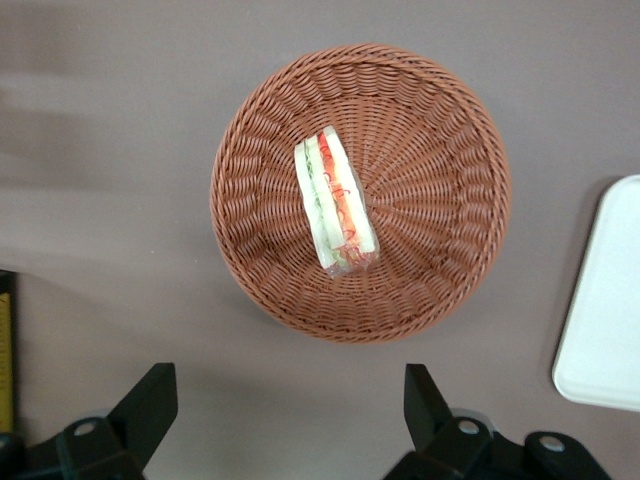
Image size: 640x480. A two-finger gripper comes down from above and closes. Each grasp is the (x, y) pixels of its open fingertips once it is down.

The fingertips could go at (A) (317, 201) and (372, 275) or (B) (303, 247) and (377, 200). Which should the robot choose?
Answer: B

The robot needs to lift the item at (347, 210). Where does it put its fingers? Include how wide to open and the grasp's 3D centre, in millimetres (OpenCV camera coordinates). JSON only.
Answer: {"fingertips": [[299, 236], [379, 204]], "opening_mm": 75, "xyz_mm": [14, -22, 342]}

